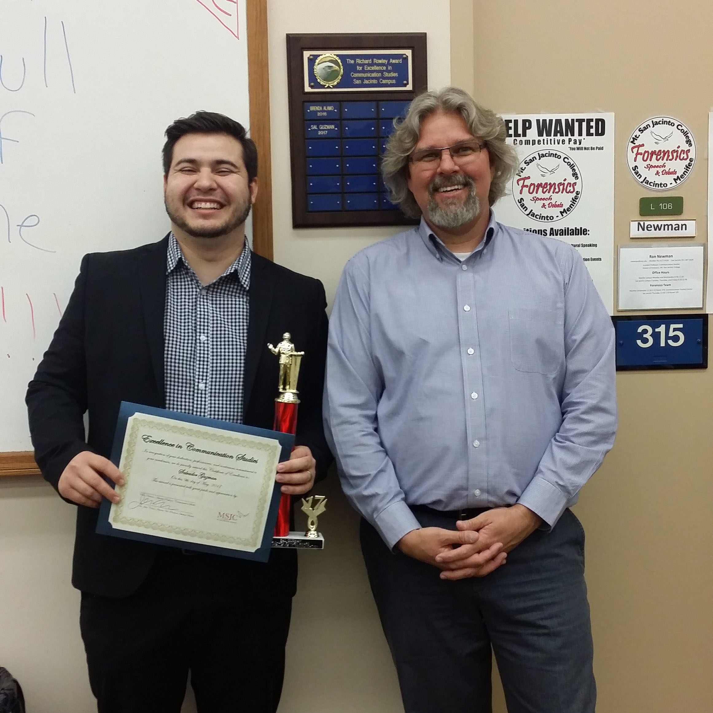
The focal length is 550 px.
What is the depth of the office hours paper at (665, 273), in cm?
153.2
